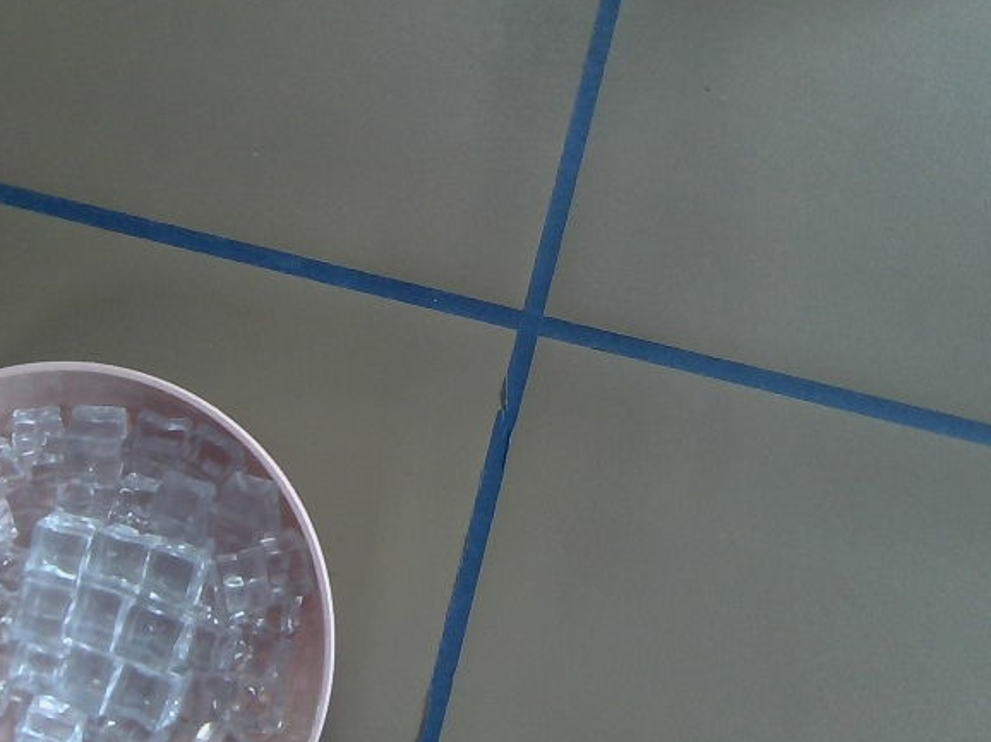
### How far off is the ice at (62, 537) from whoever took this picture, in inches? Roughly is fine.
The ice at (62, 537) sits about 13 inches away.

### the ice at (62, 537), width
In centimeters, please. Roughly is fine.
Best guess: 2 centimeters.

